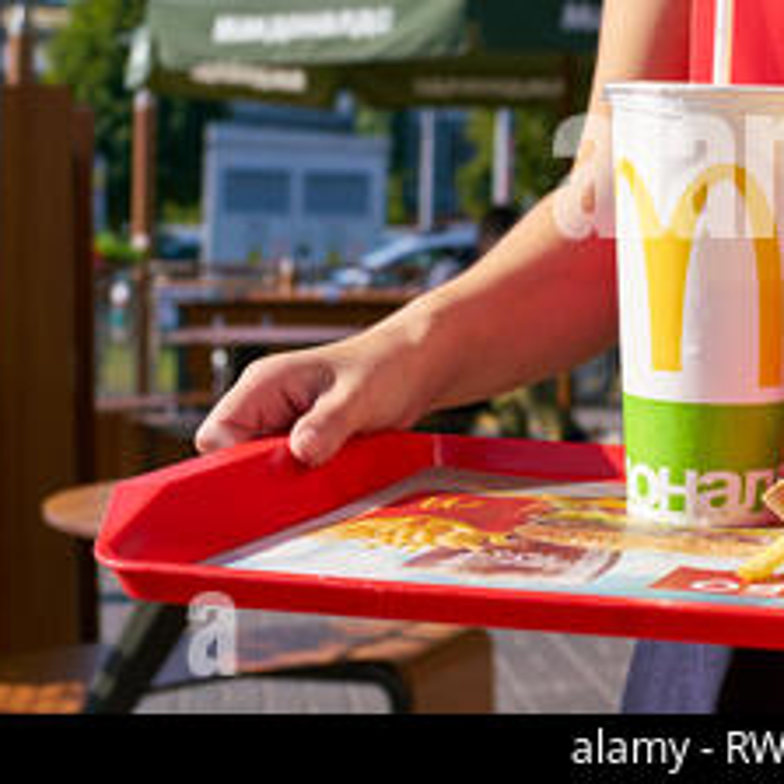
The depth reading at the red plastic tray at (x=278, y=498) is 948 millimetres.
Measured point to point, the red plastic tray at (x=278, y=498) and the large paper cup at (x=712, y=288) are 180 millimetres apart.
